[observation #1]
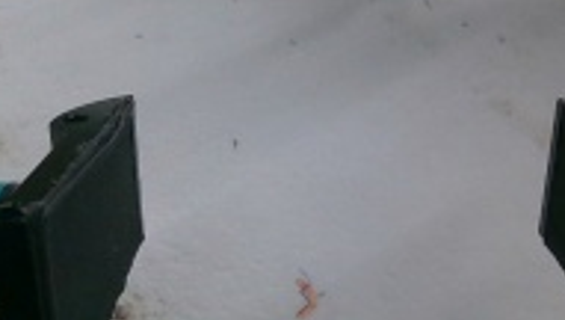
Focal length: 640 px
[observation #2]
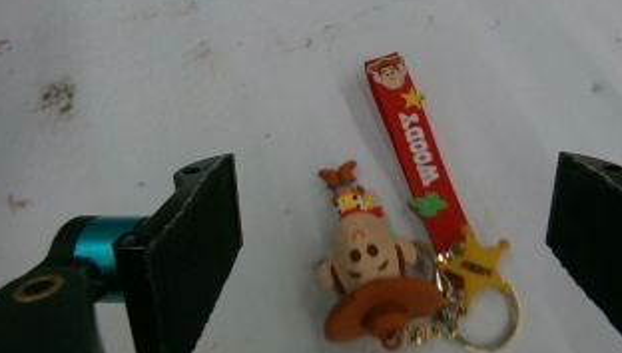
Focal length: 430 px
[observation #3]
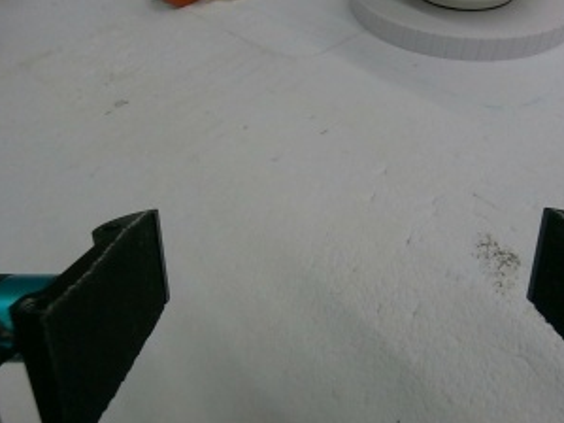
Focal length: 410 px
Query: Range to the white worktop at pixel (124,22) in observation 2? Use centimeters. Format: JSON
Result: {"estimate_cm": 23.9}
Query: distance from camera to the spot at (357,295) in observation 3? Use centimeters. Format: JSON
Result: {"estimate_cm": 15.7}
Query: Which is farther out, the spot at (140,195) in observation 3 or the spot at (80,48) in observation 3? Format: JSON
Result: {"estimate": "spot at (80,48) in observation 3"}
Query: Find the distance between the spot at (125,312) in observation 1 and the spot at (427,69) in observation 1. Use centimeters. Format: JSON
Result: {"estimate_cm": 12.6}
